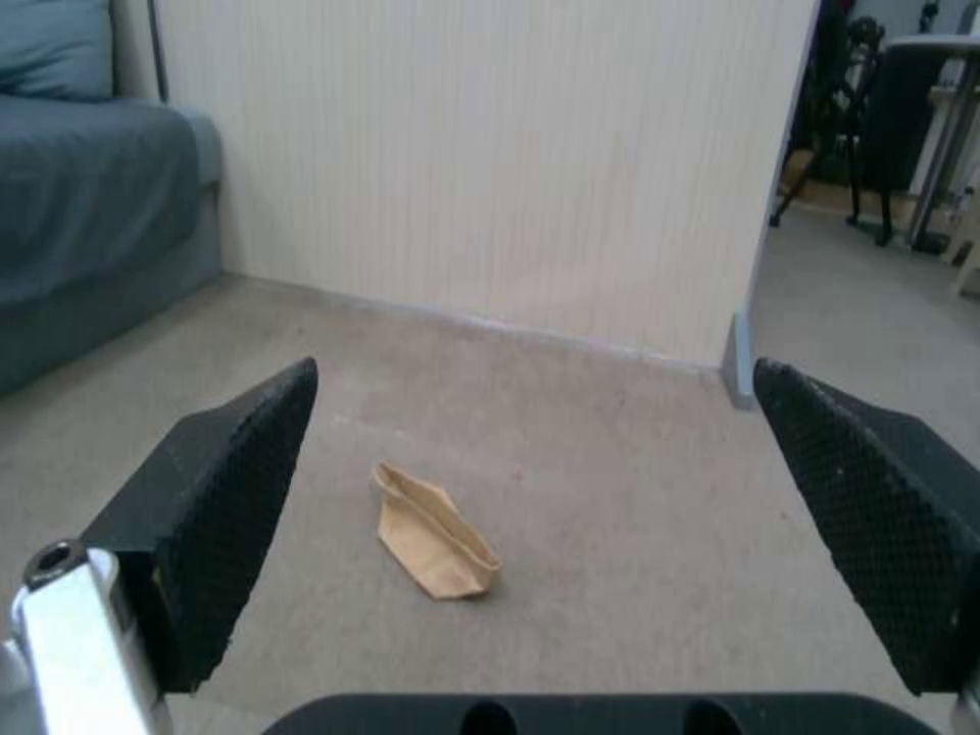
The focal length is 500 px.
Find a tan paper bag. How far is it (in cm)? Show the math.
Location: (434, 531)
Endpoints: (375, 471), (479, 597)
Apparent size = √((479 - 375)² + (597 - 471)²) = 163 px
True size ≈ 20.4 cm
Depth = focal length · true size / apparent size = 500 · 20.4 / 163 = 62.6 cm
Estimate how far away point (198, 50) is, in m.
1.086
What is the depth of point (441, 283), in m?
1.165
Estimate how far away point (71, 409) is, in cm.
77.7
